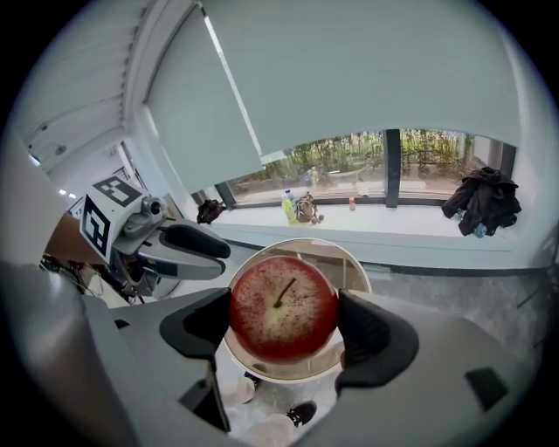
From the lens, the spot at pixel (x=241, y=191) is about 1670 mm away.
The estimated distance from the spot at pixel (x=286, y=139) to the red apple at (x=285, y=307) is 970 mm.
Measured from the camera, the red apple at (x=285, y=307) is 67 mm away.
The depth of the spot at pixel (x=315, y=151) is 953 mm.
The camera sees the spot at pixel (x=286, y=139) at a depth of 808 mm.
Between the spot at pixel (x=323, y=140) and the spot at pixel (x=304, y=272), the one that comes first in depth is the spot at pixel (x=304, y=272).
